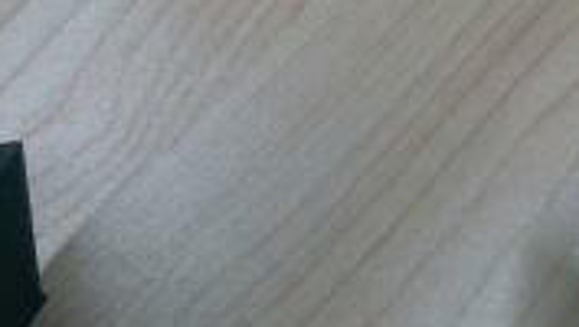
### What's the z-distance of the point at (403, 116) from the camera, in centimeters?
11 cm

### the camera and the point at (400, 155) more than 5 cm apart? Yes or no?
Yes

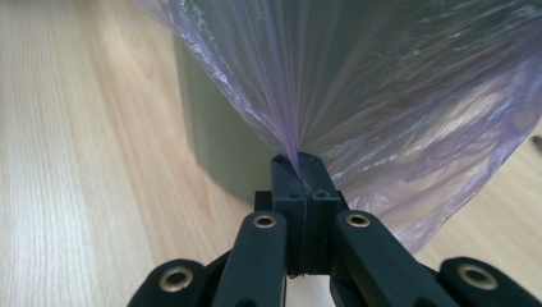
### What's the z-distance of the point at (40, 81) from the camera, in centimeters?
22 cm

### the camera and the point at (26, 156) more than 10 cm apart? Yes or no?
Yes

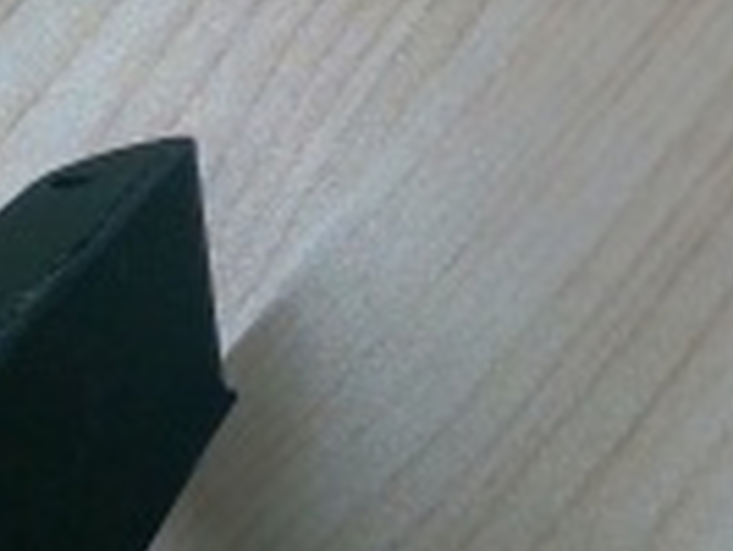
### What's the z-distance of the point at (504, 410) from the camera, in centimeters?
10 cm

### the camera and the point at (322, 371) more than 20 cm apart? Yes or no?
No

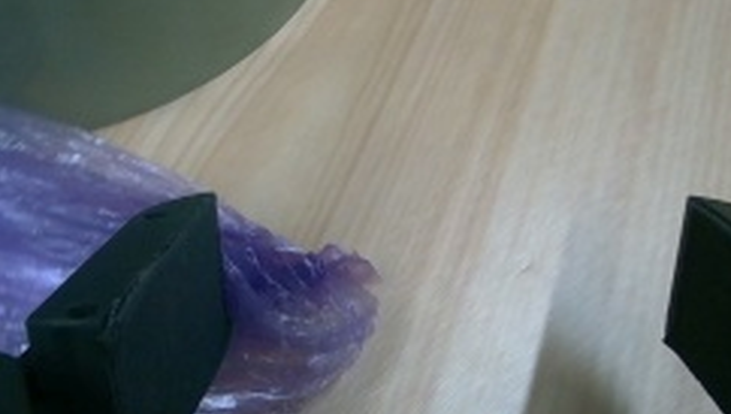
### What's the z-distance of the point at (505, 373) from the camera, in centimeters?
11 cm

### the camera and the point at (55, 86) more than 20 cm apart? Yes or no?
No

